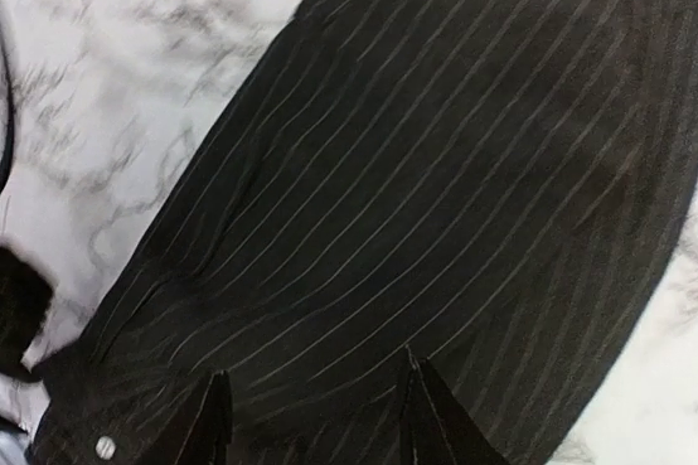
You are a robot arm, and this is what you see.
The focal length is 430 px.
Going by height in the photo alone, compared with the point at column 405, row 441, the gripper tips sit higher.
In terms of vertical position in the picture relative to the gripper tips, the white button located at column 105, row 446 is further down.
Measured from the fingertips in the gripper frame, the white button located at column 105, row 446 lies 11.3 cm to the left, 14.4 cm down and 4.9 cm forward.
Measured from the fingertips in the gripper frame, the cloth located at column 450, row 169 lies 6.7 cm to the right, 0.7 cm up and 10.6 cm forward.
